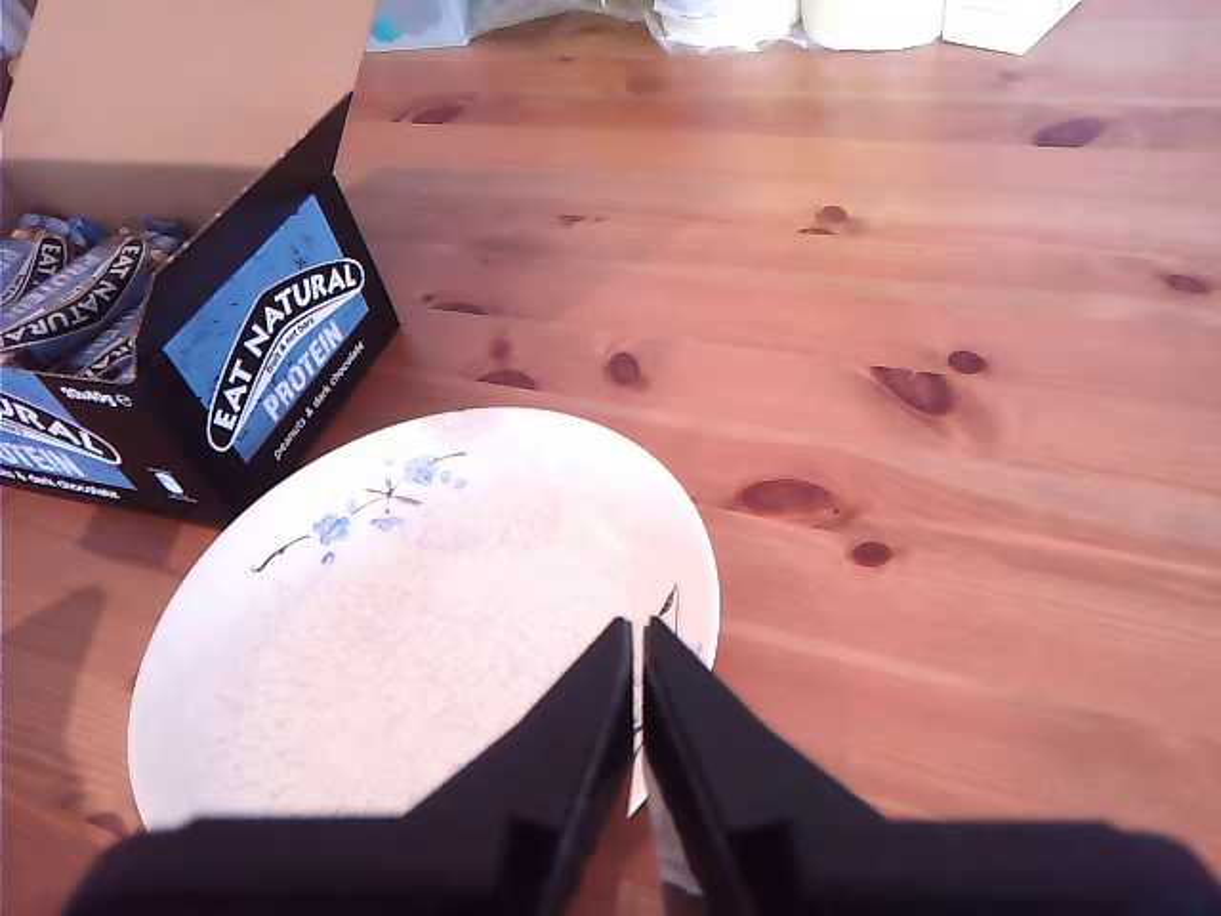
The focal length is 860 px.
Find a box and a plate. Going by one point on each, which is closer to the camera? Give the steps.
Box: at (155, 105), depth ≈ 43.9 cm
Plate: at (395, 602), depth ≈ 32.8 cm
Depths: 32.8 < 43.9
Answer: plate
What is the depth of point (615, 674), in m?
0.108
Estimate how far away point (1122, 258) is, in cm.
40.0
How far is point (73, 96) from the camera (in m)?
0.461
